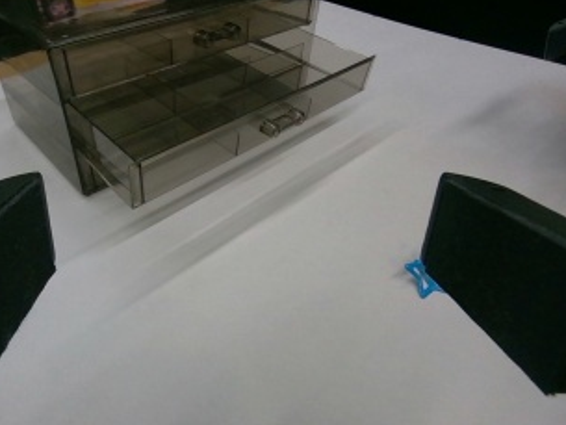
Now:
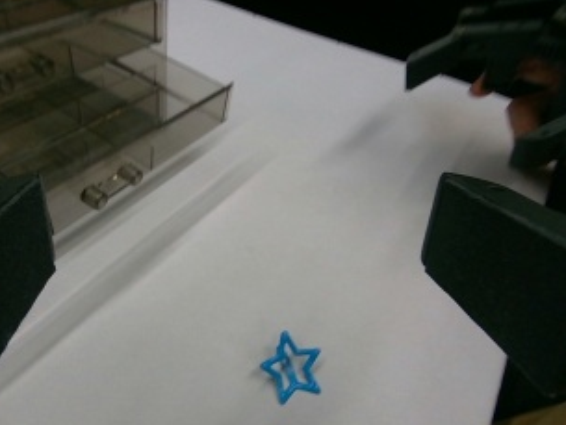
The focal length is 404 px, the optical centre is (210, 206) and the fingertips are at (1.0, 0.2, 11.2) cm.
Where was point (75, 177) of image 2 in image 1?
[254, 113]
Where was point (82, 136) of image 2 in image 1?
[245, 95]
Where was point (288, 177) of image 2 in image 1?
[417, 142]
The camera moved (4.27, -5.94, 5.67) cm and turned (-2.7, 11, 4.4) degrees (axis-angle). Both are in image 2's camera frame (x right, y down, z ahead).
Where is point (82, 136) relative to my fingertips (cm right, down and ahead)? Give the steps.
Same point in image 1: (245, 95)
Lens distortion: small
Without the rotation = (245, 95) rotated by (2.7, -11, -4.4) degrees = (158, 74)
Shift in x = 158 − 82 = 76 px
Pixels from centre = 158 − 210 = -52 px
Depth = (focal length × move right − pixels from centre × move ahead) / shift = (404 × 4.27 − (-52) × 5.67) / 76 = (1725.08 − (-294.84)) / 76 = 2019.92 / 76 = 26.6 cm
Right of the camera = (x − centre x) × depth / focal length = (82 − 210) × 26.6 / 404 = -8.4 cm
Down from the camera = (y − centre y) × depth / focal length = (136 − 206) × 26.6 / 404 = -4.6 cm
Offset = (right, down, depth) − fingertips = (-8.4, -4.6, 26.6) − (1.0, 0.2, 11.2) = (-9.4, -4.8, 15.4) cm
Between the fingers? no
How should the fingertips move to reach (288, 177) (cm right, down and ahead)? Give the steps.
Same point in image 1: (417, 142)
Lens distortion: small
Without the rotation = (417, 142) rotated by (2.7, -11, -4.4) degrees = (323, 116)
Shift in y = 116 − 177 = -61 px
Pixels from centre = 116 − 206 = -90 px
Depth = (focal length × move down − pixels from centre × move ahead) / shift = (404 × (-5.94) − (-90) × 5.67) / (-61) = (-2399.76 − (-510.3)) / (-61) = -1889.46 / (-61) = 31.0 cm
Right of the camera = (x − centre x) × depth / focal length = (288 − 210) × 31.0 / 404 = 6.0 cm
Down from the camera = (y − centre y) × depth / focal length = (177 − 206) × 31.0 / 404 = -2.2 cm
Offset = (right, down, depth) − fingertips = (6.0, -2.2, 31.0) − (1.0, 0.2, 11.2) = (5.0, -2.4, 19.8) cm
Between the fingers? no
